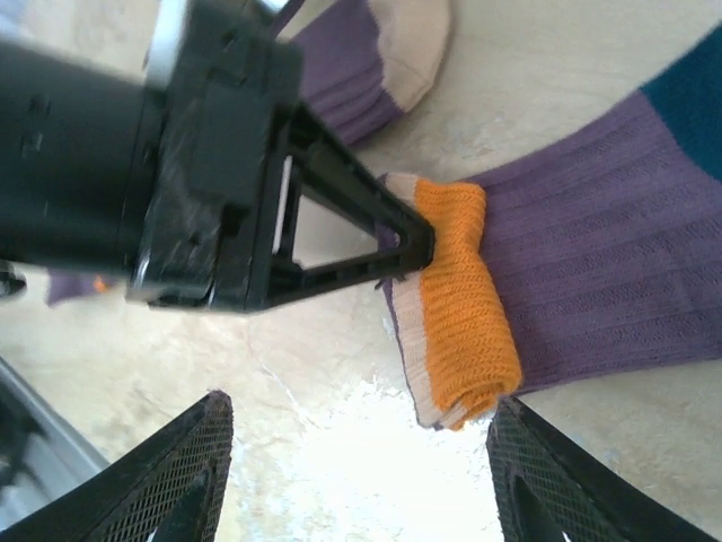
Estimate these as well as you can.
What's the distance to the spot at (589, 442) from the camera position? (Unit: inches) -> 5.7
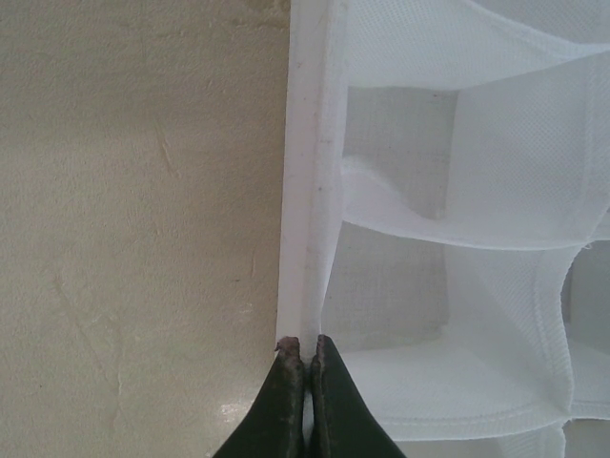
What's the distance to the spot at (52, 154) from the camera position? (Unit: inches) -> 6.2
